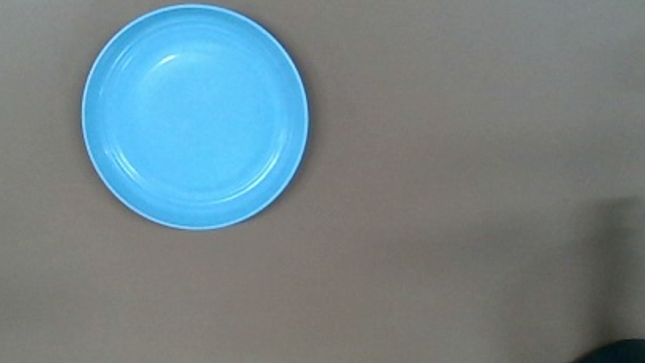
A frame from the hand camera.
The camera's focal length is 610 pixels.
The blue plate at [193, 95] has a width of 20.1cm.
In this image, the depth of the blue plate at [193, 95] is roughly 54.9cm.
